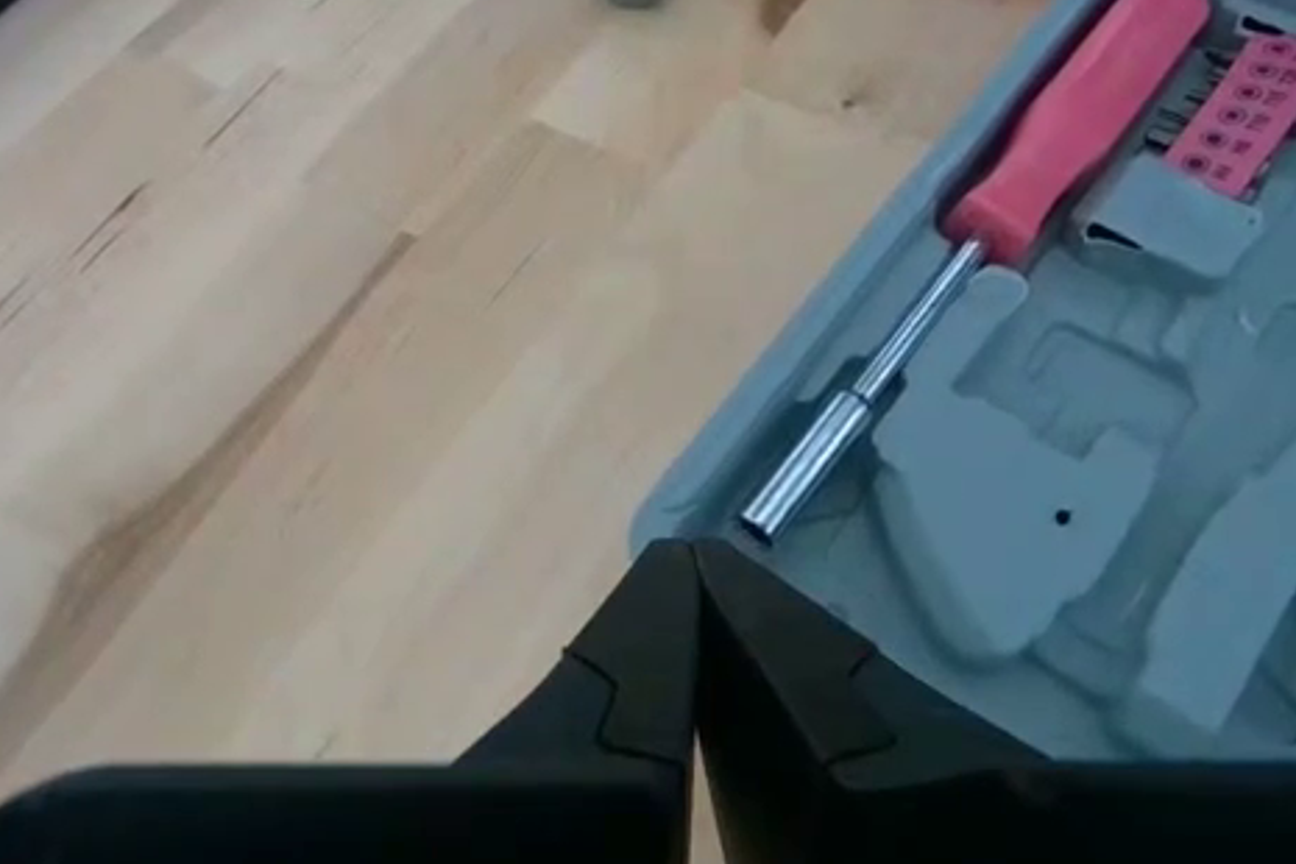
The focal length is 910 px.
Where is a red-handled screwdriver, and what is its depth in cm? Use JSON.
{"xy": [982, 235], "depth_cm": 19.0}
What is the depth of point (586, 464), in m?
0.197
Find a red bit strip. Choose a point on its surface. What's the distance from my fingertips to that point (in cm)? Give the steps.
Where the fingertips would meet: at (696, 591), depth: about 11.0 cm
Red bit strip: at (1252, 107), depth: about 19.6 cm
Forward = object depth - fingertip depth = 19.6 - 11.0 = 8.6 cm
Right of the fingertips: about 13.0 cm
Down from the fingertips: about -9.0 cm
Straight-line distance = sqrt(forward^2 + right^2 + down^2) = sqrt(8.6^2 + 13.0^2 + (-9.0)^2) = 18.0 cm
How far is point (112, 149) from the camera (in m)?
0.260
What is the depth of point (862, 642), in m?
0.078
